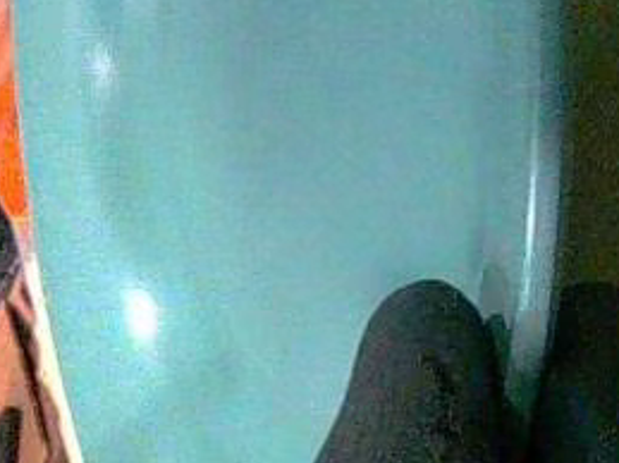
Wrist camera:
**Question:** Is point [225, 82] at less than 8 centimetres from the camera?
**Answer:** no

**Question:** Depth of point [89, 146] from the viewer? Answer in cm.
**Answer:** around 22.5 centimetres

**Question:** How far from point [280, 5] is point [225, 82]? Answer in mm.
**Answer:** around 28 millimetres

